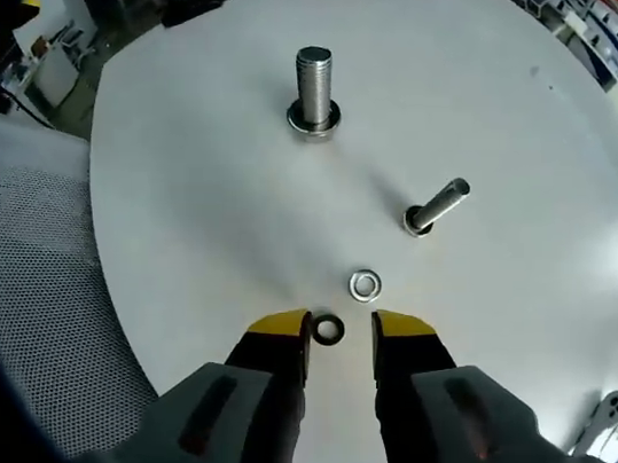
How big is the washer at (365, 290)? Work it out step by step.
Actual size ≈ 1.9 cm
Edges: (365, 269), (365, 303)
Size in pixels = 303 - 269 = 34 px
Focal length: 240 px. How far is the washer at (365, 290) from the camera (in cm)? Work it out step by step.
Depth = focal length × actual size / size in pixels = 240 × 1.9 / 34 = 13.4 cm
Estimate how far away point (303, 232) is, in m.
0.141
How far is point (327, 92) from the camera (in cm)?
13.0
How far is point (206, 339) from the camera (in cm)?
11.5
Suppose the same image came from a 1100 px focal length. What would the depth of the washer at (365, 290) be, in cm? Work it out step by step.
Depth = focal length × actual size / size in pixels = 1100 × 1.9 / 34 = 61.5 cm
